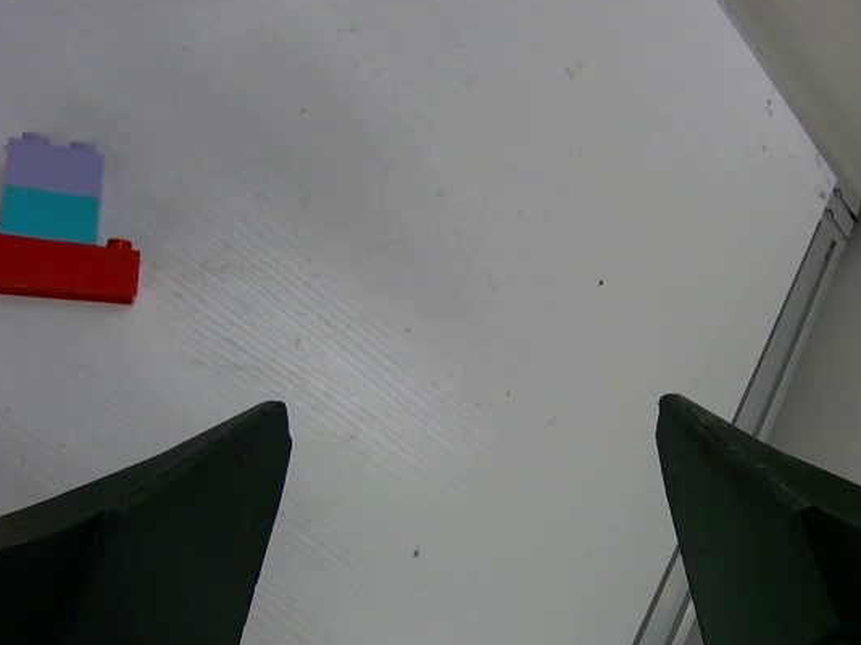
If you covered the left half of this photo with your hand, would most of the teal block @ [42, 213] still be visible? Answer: No.
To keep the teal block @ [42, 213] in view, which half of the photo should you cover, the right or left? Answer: Right.
